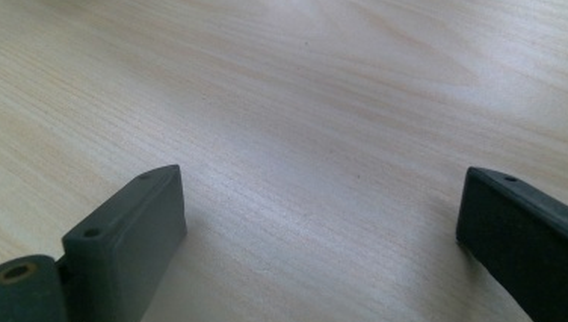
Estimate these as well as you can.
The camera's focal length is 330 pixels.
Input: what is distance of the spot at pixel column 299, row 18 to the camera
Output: 149 mm
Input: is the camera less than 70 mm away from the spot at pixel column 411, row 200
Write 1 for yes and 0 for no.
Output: 0
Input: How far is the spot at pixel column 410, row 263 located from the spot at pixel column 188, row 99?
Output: 98 mm
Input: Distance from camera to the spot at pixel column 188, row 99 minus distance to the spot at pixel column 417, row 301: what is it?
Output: 36 mm
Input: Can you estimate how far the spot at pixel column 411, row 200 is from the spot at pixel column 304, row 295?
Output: 46 mm
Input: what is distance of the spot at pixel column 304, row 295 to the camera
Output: 94 mm
